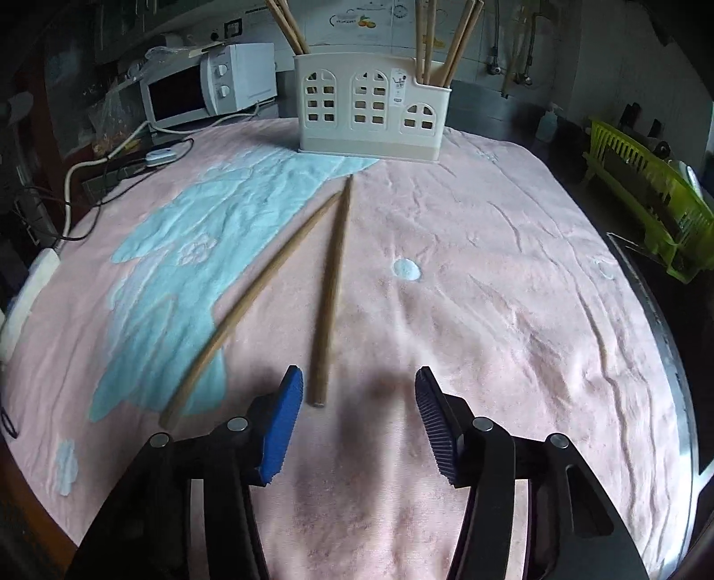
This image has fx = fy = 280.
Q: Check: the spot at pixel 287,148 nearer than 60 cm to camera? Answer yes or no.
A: yes
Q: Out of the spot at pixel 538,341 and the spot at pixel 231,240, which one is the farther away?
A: spot at pixel 231,240
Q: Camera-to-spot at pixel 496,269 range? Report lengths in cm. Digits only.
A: 19.3
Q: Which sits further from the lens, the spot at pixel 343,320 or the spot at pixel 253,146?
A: spot at pixel 253,146
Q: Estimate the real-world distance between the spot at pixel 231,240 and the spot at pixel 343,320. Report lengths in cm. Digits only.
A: 12.5
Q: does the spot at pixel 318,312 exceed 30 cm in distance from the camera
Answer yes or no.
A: no
